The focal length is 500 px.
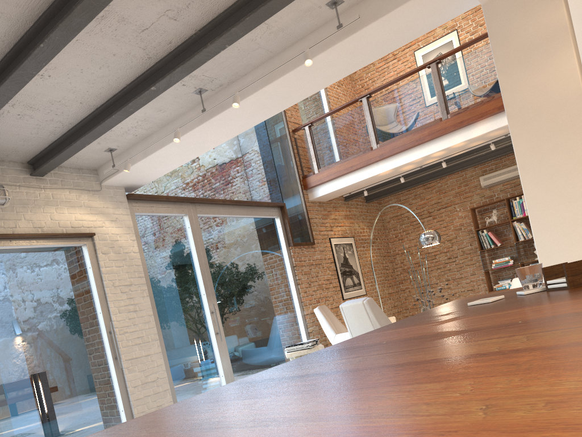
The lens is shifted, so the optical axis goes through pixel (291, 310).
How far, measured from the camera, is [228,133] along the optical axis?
4.86 metres

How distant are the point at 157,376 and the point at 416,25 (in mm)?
4260

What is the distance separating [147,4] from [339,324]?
18.9 ft

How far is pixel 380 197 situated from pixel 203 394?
9886 millimetres

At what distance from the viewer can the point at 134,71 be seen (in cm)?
372

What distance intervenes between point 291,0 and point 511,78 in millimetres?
1509

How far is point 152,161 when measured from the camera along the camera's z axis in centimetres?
515

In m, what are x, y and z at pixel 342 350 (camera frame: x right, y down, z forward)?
(0.13, 0.10, 1.27)

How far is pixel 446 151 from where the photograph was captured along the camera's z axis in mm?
7554

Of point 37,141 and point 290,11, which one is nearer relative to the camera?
point 290,11

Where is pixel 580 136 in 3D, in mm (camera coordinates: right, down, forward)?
(1795, -1080, 3078)

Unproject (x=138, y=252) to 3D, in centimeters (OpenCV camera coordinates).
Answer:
(-177, -68, 577)

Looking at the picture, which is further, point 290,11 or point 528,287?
point 290,11

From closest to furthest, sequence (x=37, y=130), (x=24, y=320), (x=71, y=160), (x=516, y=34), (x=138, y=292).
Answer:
(x=516, y=34)
(x=37, y=130)
(x=24, y=320)
(x=71, y=160)
(x=138, y=292)

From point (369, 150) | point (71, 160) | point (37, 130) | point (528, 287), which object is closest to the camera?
point (528, 287)

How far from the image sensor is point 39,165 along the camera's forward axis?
4.87 metres

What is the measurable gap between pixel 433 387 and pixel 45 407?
4.89 metres

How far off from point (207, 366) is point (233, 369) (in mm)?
463

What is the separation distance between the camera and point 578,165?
3.10m

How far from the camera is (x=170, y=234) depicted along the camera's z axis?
6.32m

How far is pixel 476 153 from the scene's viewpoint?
327 inches

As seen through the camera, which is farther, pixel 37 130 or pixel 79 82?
pixel 37 130

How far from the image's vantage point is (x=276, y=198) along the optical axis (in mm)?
8240
